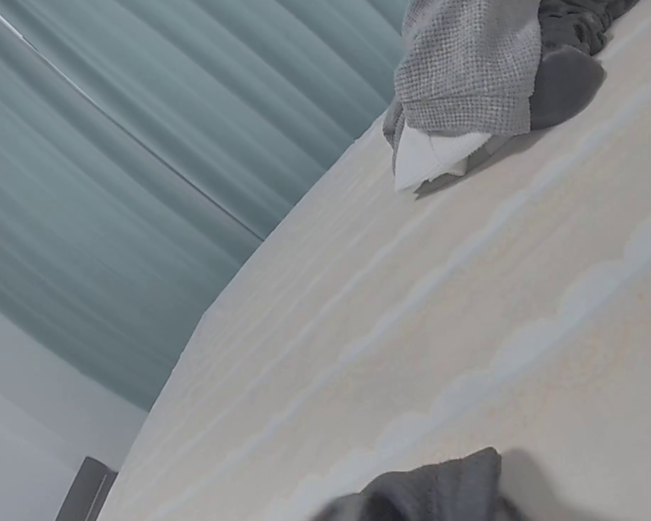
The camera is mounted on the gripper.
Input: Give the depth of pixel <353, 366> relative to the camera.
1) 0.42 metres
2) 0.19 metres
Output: 2)
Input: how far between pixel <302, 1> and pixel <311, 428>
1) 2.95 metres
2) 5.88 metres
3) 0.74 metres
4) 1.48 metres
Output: 4)
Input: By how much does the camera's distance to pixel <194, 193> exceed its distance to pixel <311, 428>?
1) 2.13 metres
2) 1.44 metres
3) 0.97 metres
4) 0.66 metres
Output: 2)
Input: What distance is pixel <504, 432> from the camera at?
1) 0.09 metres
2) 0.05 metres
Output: 1)
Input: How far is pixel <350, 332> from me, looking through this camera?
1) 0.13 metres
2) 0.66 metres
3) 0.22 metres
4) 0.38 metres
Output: 3)
